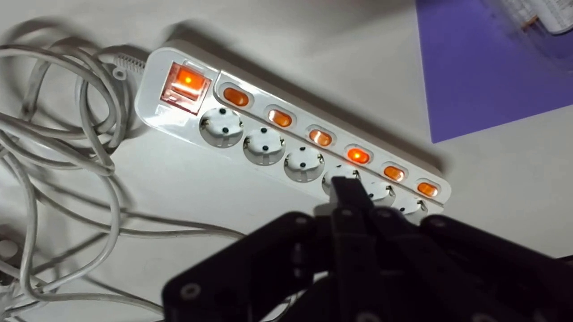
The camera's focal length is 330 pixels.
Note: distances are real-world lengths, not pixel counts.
Straight-line distance, pixel (234, 17) to pixel (79, 259): 0.349 m.
From the look of it, pixel (79, 259) is 0.409 m from the camera.
Between pixel (245, 122) and pixel (471, 278), the distance is 0.229 m.
The depth at pixel (471, 278) is 0.085 m.
